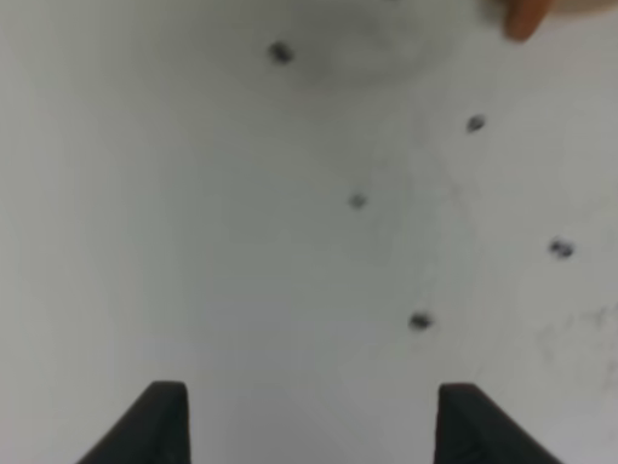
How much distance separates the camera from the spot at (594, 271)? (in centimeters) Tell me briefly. Roughly 30.4 centimeters from the viewpoint.
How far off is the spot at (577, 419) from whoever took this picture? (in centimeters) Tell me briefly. It's roughly 30.4 centimeters from the lens.
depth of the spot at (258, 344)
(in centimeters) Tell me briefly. 31.0 centimeters from the camera.
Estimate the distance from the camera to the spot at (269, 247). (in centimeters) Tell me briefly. 31.0 centimeters from the camera.
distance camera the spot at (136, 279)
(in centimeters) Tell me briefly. The camera is 31.2 centimeters from the spot at (136, 279).
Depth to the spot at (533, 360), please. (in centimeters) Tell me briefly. It's roughly 30.4 centimeters from the lens.
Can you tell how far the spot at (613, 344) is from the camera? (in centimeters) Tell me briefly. Looks like 30.4 centimeters.
